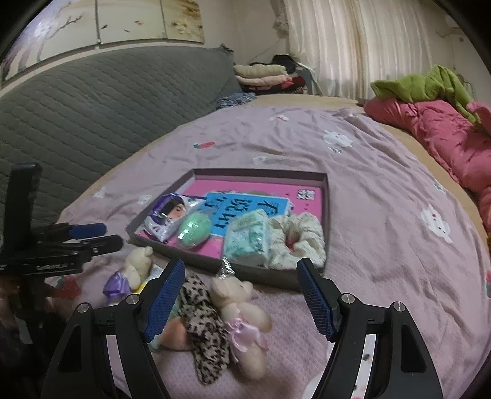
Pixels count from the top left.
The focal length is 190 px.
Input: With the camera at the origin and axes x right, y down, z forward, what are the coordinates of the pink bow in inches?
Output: (0.1, 3.8, 4.9)
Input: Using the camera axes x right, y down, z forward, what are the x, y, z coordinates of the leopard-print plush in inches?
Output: (-1.2, 3.7, 5.0)
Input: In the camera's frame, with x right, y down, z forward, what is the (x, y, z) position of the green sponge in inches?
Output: (-2.4, 1.0, 9.4)
